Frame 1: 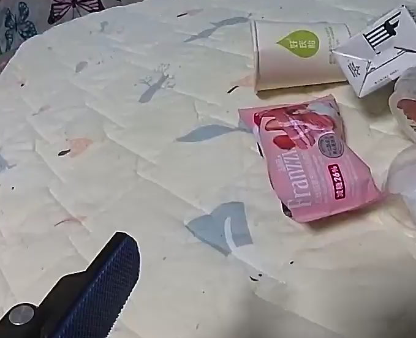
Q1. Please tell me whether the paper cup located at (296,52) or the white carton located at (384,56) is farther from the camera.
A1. paper cup

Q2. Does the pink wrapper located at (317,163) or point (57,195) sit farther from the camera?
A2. point (57,195)

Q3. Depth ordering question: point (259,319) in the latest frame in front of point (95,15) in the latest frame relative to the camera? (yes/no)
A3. yes

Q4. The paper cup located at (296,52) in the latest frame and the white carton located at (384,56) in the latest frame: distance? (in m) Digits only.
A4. 0.077

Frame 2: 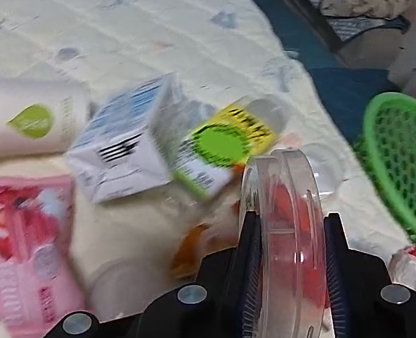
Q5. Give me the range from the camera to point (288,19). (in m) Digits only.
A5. 1.160

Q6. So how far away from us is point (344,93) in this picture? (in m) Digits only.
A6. 0.992

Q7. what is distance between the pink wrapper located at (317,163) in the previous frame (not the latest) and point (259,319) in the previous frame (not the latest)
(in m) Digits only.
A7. 0.098

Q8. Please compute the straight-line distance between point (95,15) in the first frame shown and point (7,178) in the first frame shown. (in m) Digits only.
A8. 0.368

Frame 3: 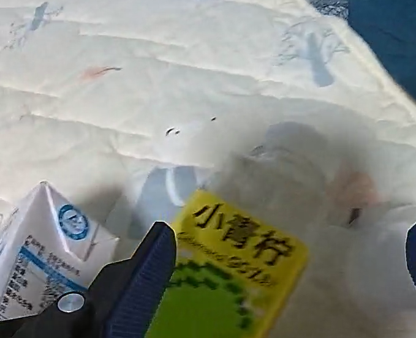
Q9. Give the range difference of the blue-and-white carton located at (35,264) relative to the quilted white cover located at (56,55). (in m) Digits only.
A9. -0.143

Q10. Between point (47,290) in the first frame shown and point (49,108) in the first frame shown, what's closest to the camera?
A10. point (47,290) in the first frame shown

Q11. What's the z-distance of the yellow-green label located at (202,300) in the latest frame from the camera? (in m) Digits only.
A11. 0.127

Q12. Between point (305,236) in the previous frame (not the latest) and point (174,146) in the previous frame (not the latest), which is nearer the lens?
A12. point (305,236) in the previous frame (not the latest)

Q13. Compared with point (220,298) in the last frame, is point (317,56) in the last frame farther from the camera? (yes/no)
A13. yes

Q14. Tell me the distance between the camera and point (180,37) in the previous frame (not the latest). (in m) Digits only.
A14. 0.435

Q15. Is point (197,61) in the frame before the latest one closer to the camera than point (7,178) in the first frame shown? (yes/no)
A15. no

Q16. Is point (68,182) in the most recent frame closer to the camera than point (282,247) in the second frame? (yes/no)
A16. no

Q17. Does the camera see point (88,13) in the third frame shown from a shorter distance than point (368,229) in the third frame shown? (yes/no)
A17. no

